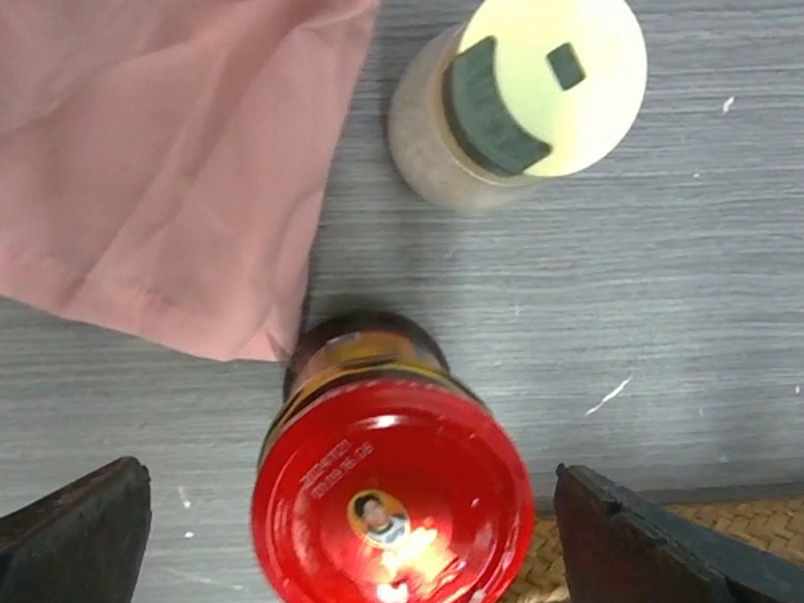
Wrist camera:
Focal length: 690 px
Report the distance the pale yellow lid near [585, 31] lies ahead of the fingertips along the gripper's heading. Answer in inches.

Looking down the gripper's axis, the fingertips are behind the pale yellow lid near [585, 31] by 3.3 inches.

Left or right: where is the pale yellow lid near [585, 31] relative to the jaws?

In this image, the pale yellow lid near [585, 31] sits on the gripper's right.

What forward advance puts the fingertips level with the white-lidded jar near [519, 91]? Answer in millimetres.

To be level with the white-lidded jar near [519, 91], the gripper must still advance 76 millimetres.

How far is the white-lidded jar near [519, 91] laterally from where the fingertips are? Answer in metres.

Relative to the jaws, the side-to-side position of the white-lidded jar near [519, 91] is 0.040 metres right.

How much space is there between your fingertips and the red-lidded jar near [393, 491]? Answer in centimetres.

The straight-line distance between the gripper tips and the red-lidded jar near [393, 491] is 1.3 centimetres.

